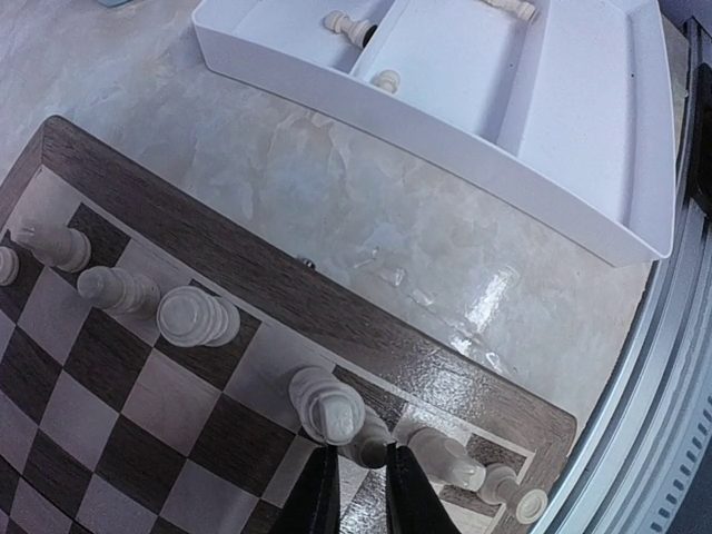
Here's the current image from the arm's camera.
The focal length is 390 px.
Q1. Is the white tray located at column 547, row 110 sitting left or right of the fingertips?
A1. right

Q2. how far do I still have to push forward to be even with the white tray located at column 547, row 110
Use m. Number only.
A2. 0.161

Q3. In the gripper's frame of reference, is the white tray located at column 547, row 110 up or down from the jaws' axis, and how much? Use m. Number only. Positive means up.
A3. 0.082

